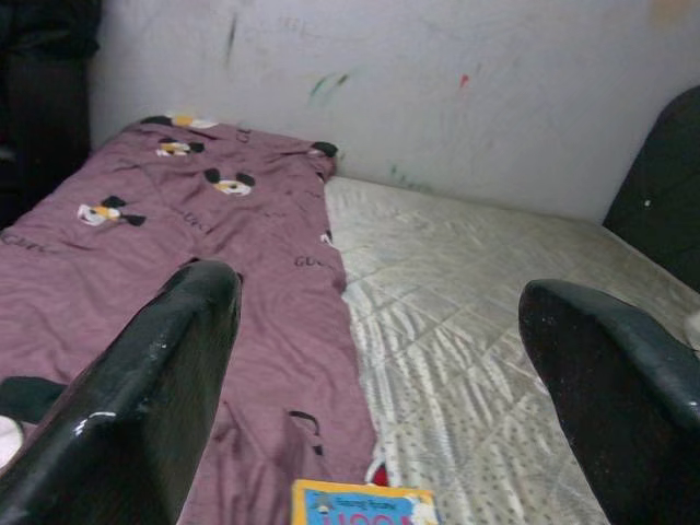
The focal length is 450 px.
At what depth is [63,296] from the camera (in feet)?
2.19

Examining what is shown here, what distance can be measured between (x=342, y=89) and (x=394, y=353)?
97.4 cm

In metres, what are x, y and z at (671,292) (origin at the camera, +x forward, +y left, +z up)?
(1.287, -0.926, -0.094)

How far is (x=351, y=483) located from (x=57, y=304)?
0.49 meters

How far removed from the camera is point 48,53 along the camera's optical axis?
3.270 feet

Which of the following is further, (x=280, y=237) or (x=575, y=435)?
(x=280, y=237)

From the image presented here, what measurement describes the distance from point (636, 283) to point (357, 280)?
2.933ft

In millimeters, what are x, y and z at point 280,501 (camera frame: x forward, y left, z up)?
(421, 69, -229)

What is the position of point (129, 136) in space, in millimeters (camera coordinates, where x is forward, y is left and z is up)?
(1256, 632, 352)

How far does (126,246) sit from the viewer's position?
816mm

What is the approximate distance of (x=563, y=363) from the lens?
3.29 inches

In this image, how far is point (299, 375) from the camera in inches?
24.07

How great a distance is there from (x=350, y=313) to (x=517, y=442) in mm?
344

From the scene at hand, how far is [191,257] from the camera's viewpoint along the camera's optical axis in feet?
2.71

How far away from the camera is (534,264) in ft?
4.06

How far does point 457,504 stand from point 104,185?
0.95 meters

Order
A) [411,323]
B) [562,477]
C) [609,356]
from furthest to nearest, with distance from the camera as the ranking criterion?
[411,323] → [562,477] → [609,356]

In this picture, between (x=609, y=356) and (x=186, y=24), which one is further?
(x=186, y=24)

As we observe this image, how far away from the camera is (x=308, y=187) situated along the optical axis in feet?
4.18

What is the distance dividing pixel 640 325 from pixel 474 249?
118.8 cm

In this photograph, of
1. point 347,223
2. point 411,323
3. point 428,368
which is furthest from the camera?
point 347,223

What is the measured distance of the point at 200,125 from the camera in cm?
136.9

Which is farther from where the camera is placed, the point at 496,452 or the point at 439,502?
the point at 496,452
